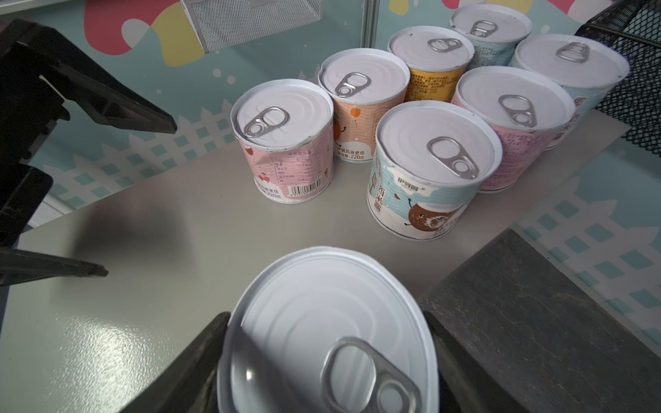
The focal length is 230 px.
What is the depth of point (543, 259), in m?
0.511
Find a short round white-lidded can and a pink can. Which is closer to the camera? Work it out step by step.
Short round white-lidded can: at (329, 345), depth ~ 8.1 cm
Pink can: at (281, 115), depth ~ 16.9 cm
Compare the depths: 8.1 < 16.9
Closer: short round white-lidded can
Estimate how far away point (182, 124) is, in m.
0.625
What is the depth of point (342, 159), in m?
0.225
